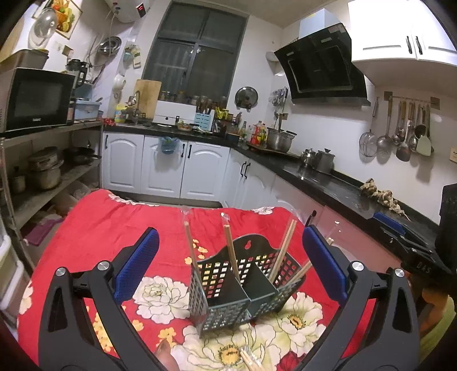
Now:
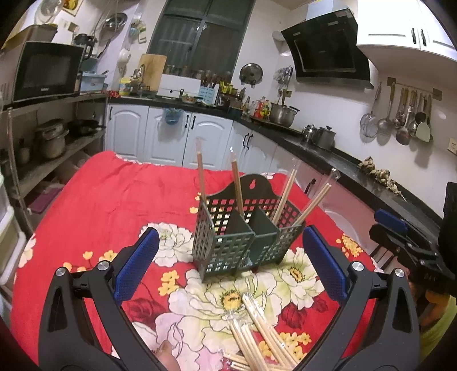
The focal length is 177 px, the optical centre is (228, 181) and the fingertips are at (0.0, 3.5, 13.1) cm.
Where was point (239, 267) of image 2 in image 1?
[237, 322]
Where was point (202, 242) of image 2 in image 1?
[198, 302]
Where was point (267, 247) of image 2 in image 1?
[265, 304]
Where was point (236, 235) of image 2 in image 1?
[230, 303]
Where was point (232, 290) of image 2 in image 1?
[230, 345]
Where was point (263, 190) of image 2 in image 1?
[260, 247]
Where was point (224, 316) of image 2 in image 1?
[222, 369]
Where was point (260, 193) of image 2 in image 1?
[256, 251]
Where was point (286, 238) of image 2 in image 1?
[285, 293]
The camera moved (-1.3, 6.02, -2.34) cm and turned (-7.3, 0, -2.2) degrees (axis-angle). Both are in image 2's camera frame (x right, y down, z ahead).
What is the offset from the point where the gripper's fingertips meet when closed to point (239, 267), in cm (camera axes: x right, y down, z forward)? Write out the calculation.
Match in image 1: (237, 322)
Lens distortion: too large to triangulate
Estimated depth ≈ 27.7 cm
Right of the camera ≈ 1.9 cm
Down from the camera ≈ 14.8 cm
Offset = (right, down, depth) - fingertips = (1.9, 14.8, 27.7) - (0.0, 3.5, 13.1) = (1.9, 11.3, 14.6) cm
Would the fingertips close on that exact spot? no
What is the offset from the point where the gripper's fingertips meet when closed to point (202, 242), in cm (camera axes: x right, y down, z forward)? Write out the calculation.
Match in image 1: (198, 302)
Lens distortion: too large to triangulate
Estimated depth ≈ 25.0 cm
Right of the camera ≈ -3.8 cm
Down from the camera ≈ 9.1 cm
Offset = (right, down, depth) - fingertips = (-3.8, 9.1, 25.0) - (0.0, 3.5, 13.1) = (-3.8, 5.6, 11.9) cm
Would the fingertips close on that exact spot? no
